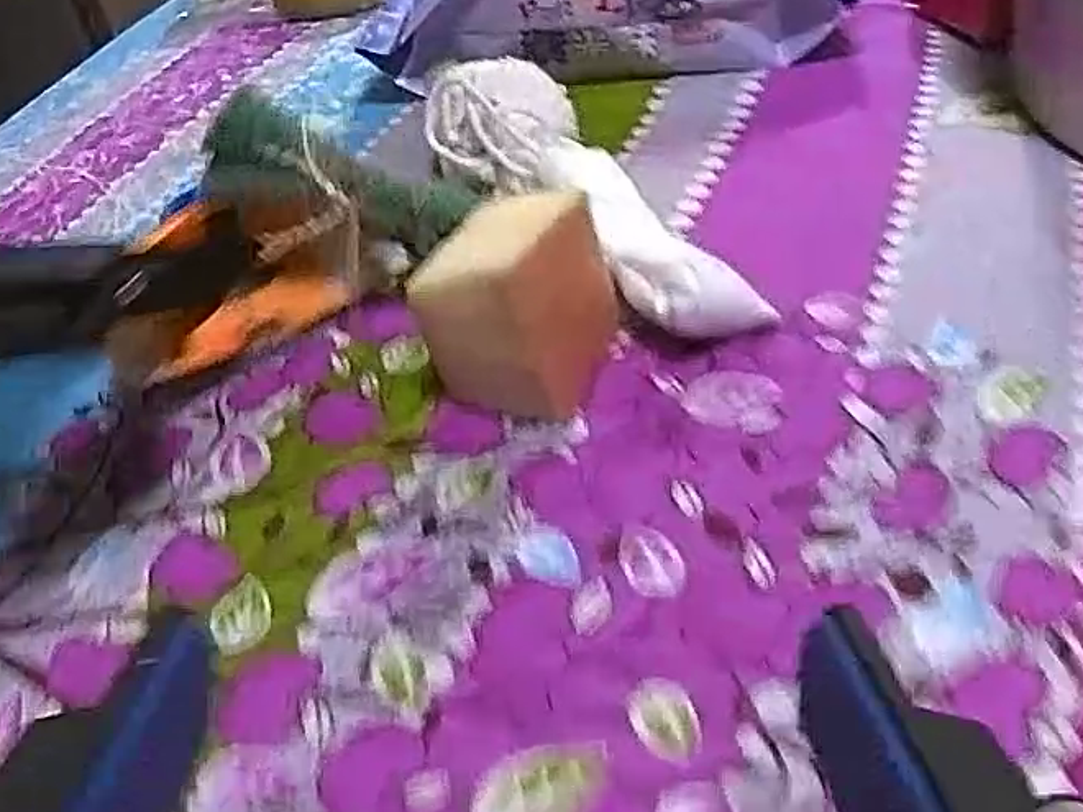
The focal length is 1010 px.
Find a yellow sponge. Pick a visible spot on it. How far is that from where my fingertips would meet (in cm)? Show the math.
Where the fingertips would meet: at (513, 634), depth: about 12.9 cm
Yellow sponge: at (511, 299), depth: about 22.2 cm
Forward = object depth - fingertip depth = 22.2 - 12.9 = 9.3 cm
Right of the fingertips: about 0.0 cm
Down from the fingertips: about -4.9 cm
Straight-line distance = sqrt(forward^2 + right^2 + down^2) = sqrt(9.3^2 + 0.0^2 + (-4.9)^2) = 10.5 cm
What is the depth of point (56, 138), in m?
0.475
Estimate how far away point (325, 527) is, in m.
0.232
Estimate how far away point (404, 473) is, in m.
0.240
